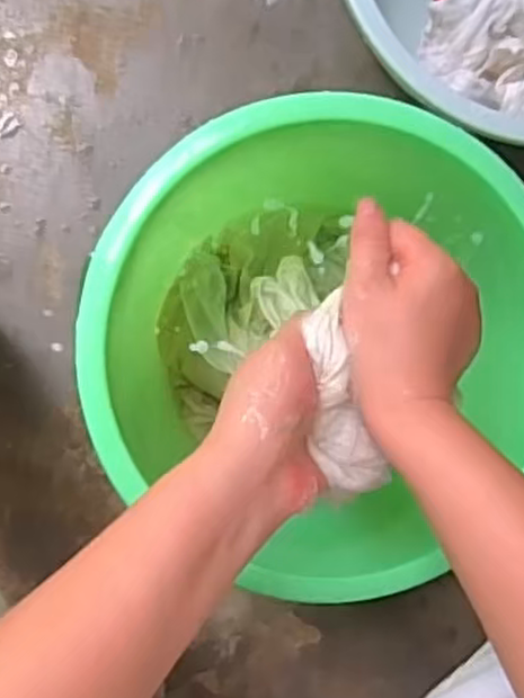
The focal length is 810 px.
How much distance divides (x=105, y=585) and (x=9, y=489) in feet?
1.505

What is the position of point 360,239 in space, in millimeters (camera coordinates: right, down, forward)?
(52, -57, 425)

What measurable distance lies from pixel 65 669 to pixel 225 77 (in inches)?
23.18

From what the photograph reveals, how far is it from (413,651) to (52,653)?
537mm

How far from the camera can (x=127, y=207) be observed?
48.6 cm

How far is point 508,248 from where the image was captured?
1.661 ft

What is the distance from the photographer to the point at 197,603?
35.6 cm

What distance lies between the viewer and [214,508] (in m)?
0.360

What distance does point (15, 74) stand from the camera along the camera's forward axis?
29.59 inches

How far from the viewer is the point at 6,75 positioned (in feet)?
2.464

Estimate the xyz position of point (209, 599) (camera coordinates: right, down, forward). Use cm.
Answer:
(-2.3, 11.4, 36.1)

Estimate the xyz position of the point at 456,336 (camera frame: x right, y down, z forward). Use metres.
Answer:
(0.101, -0.006, 0.411)

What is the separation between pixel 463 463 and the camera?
14.59 inches

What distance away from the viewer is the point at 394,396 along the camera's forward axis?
38.8cm

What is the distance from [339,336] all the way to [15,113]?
483mm

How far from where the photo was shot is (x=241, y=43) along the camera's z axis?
0.763 meters
